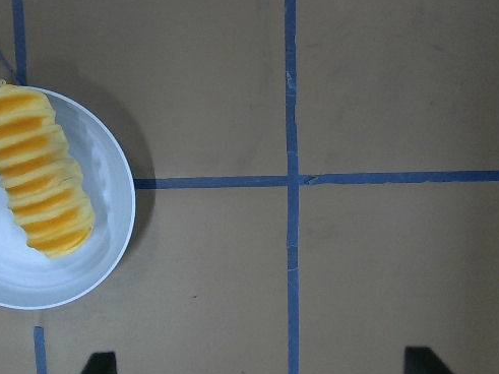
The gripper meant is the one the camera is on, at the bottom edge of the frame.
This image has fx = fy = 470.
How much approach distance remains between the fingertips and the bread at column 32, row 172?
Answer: 9.2 inches
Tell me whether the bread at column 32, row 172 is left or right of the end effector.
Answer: Left
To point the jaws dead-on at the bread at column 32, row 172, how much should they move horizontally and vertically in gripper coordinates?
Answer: Left 6.6 inches, then up 1.8 inches
